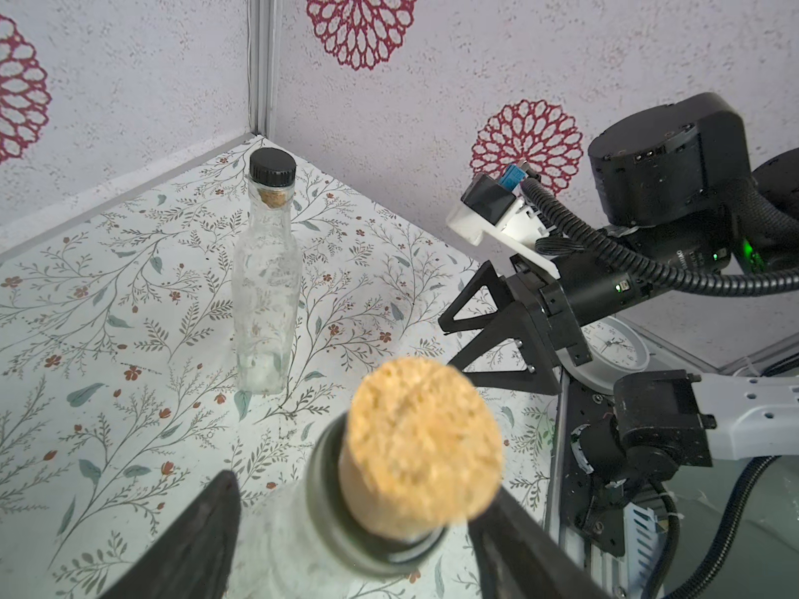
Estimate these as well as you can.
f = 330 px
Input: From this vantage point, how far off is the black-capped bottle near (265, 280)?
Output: roughly 25.5cm
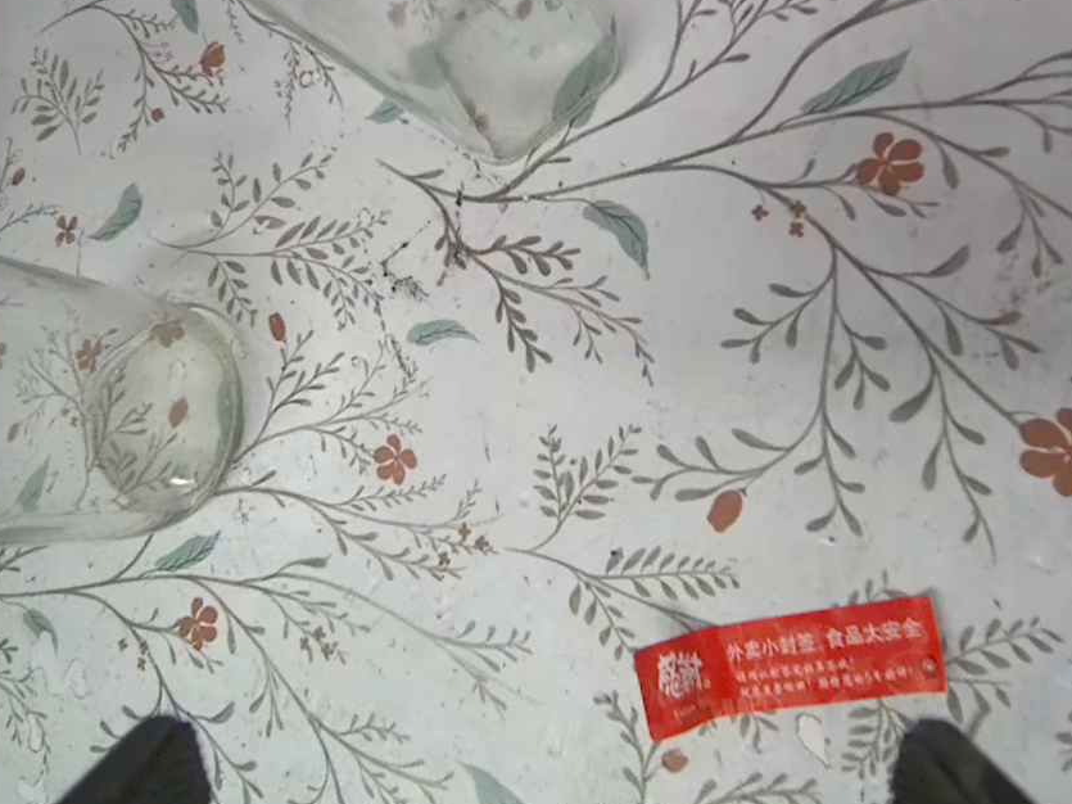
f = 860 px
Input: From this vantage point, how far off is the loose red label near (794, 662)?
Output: roughly 21.9cm
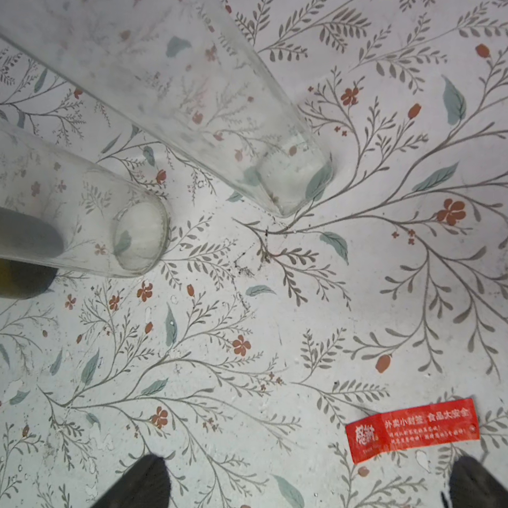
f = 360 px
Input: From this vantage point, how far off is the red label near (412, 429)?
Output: roughly 21.2cm
